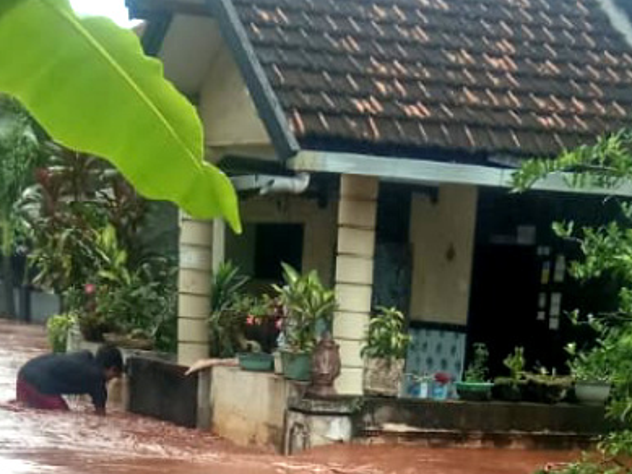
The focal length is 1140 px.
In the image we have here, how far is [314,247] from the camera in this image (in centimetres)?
1337

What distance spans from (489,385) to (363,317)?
1402mm

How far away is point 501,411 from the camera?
9.91 metres

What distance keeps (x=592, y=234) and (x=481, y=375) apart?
3374 millimetres

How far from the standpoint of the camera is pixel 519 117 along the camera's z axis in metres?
9.88

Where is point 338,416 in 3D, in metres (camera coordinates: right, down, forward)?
(0.19, 1.46, 9.33)

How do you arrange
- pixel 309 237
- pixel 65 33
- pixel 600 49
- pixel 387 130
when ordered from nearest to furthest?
1. pixel 65 33
2. pixel 387 130
3. pixel 600 49
4. pixel 309 237

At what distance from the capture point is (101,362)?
1197 cm

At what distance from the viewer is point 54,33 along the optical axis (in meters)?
2.64

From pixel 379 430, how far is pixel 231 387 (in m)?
1.80

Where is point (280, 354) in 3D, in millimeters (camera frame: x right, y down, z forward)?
(-301, 996, 9703)

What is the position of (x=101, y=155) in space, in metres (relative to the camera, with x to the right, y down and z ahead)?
(-0.55, -0.21, 2.96)

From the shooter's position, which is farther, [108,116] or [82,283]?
[82,283]

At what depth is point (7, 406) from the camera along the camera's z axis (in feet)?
39.5

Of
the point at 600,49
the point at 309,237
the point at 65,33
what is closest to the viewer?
the point at 65,33

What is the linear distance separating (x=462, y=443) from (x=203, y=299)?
3471 mm

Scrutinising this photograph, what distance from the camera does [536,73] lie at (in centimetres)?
1050

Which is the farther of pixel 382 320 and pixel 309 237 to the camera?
pixel 309 237

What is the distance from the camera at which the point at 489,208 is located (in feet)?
38.3

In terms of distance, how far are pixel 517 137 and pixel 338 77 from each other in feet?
5.27

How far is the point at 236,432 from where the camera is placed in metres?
10.5

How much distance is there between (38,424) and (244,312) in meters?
2.22

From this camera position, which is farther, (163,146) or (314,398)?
(314,398)
